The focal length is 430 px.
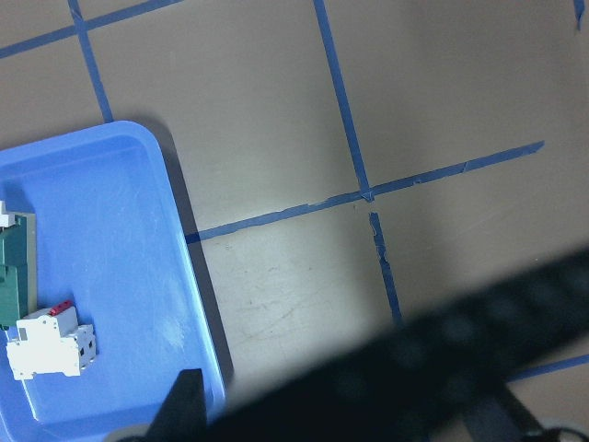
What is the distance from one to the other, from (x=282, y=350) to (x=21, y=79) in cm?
39.8

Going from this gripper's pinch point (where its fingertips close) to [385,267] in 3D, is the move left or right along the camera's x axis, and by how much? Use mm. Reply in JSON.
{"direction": "right", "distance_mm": 82}

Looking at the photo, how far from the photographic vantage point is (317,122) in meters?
0.44

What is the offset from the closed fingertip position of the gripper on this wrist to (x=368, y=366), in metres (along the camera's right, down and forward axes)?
(0.067, 0.102, 0.314)

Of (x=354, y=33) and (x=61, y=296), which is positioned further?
(x=61, y=296)

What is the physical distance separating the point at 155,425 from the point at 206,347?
350mm

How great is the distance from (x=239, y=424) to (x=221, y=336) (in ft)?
0.35

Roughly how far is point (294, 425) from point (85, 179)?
35.7 cm

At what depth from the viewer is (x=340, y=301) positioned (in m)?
0.47

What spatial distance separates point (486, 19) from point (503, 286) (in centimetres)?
27.3

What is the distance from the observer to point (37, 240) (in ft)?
1.52

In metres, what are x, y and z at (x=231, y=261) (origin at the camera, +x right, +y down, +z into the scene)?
(-0.071, 0.042, 0.461)

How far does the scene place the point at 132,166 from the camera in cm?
44.8

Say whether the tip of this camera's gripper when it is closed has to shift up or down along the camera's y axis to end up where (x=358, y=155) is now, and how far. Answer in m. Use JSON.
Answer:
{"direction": "up", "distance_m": 0.127}

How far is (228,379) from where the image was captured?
482 mm

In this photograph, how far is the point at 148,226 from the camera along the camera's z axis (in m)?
0.46

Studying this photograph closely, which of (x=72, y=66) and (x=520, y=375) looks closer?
(x=72, y=66)

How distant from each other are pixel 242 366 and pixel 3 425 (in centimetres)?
27.3

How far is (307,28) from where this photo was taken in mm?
424

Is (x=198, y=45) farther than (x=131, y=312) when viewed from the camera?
No

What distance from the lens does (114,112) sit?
442 millimetres

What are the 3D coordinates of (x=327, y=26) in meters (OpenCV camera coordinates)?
(0.030, -0.195, 0.423)

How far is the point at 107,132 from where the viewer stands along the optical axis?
0.42 metres

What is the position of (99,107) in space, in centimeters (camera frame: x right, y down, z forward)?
(-20.4, -12.0, 44.2)

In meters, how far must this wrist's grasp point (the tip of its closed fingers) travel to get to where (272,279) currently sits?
0.30
